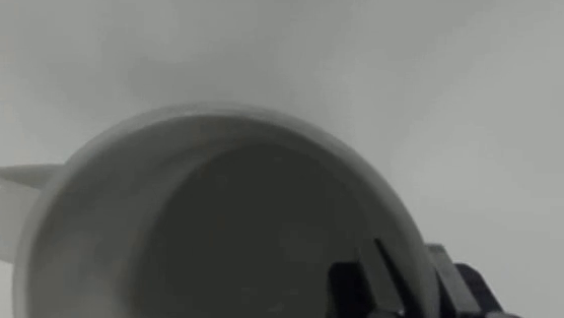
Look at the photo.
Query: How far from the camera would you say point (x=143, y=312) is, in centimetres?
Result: 21
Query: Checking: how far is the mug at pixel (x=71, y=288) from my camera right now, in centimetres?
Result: 19
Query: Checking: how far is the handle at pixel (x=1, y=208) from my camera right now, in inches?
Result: 8
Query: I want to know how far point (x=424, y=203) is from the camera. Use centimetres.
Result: 26
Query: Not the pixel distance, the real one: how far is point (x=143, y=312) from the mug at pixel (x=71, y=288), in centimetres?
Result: 3
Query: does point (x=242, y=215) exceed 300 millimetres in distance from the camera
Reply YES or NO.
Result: NO
